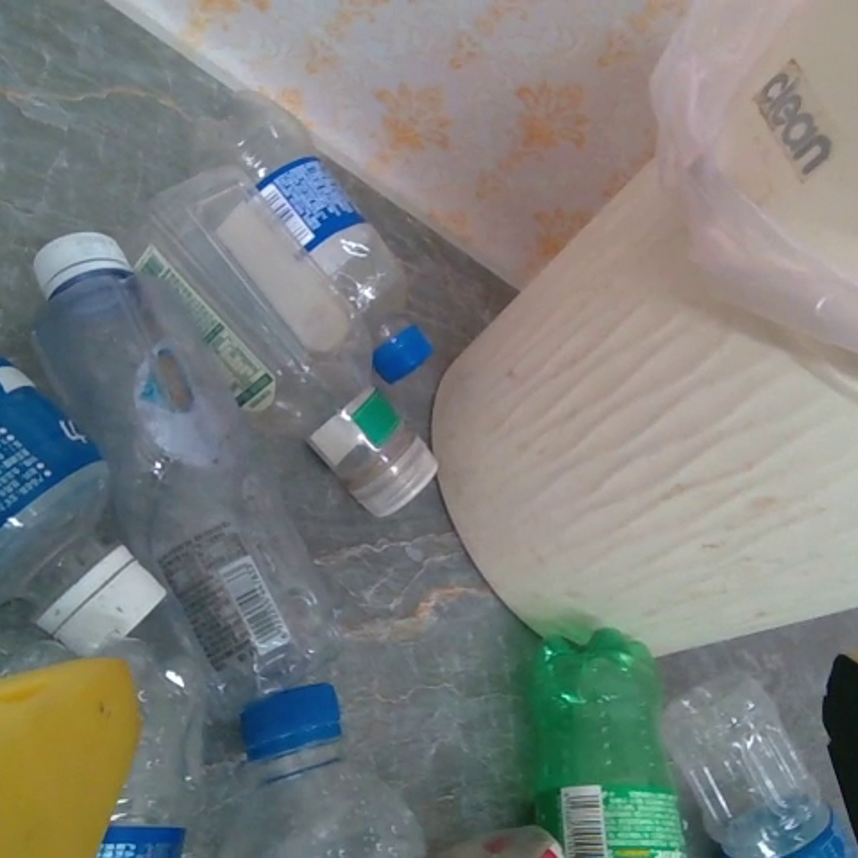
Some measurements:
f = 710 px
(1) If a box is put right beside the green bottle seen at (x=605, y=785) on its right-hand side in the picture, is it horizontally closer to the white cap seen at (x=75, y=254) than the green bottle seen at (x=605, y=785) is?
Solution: No.
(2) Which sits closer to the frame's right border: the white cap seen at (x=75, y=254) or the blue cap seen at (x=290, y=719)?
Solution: The blue cap.
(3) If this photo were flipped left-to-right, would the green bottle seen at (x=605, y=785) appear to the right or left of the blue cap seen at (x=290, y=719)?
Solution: Left.
